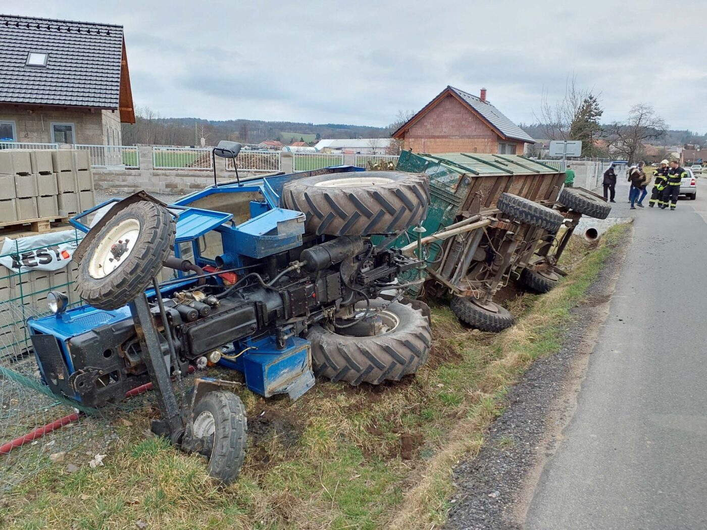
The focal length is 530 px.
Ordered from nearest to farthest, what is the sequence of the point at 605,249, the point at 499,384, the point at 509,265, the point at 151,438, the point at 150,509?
the point at 150,509 → the point at 151,438 → the point at 499,384 → the point at 509,265 → the point at 605,249

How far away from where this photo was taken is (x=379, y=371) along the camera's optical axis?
4605 mm

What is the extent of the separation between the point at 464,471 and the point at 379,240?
11.6 ft

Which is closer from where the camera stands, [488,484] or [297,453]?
[488,484]

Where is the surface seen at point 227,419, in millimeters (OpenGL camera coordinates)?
(-783, -962, -3309)

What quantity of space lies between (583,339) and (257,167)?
1377cm

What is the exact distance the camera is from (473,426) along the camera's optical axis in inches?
158

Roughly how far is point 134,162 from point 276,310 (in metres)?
15.0

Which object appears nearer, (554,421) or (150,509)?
(150,509)

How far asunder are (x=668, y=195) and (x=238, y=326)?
58.0 ft

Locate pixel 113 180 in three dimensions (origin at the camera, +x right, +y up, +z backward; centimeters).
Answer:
(-760, 268, -1686)

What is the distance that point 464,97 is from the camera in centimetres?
2991

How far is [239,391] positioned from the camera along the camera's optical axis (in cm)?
445

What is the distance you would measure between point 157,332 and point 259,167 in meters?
14.7

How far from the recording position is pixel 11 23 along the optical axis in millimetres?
19531

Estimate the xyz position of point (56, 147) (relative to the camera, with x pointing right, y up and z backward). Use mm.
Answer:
(-8514, 3369, -15281)

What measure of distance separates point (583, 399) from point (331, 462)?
208 cm

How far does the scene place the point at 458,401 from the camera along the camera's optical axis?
4863mm

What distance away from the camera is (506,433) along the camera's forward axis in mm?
3791

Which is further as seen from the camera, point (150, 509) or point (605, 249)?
point (605, 249)

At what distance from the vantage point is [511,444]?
3.62 meters

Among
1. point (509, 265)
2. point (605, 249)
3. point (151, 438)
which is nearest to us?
point (151, 438)

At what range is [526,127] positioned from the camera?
2188 inches
